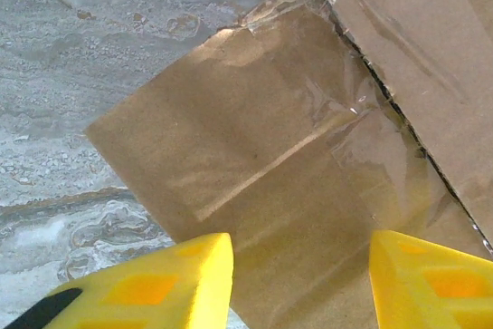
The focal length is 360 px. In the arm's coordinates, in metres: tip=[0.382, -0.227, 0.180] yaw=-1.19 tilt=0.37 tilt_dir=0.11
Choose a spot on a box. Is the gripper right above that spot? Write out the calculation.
Box: pixel (274, 129)
Spot straight below the gripper: (275, 146)
Offset right in the image: about -0.006 m
Offset up in the image: about 0.033 m
Image right, in the arm's axes = (cos(yaw), sin(yaw)) = (cos(-1.19), sin(-1.19)) = (0.372, -0.928)
Image up, in the arm's axes = (-sin(yaw), cos(yaw)) = (0.928, 0.372)
Move = offset right * image right + offset up * image up = -0.006 * (0.372, -0.928) + 0.033 * (0.928, 0.372) = (0.028, 0.018) m
Target = tip + move = (0.382, -0.227) + (0.028, 0.018) = (0.410, -0.209) m
Length of the move = sqrt(0.028^2 + 0.018^2) = 0.033 m
Lined up (within 0.02 m)? 0.033 >= 0.02, so no
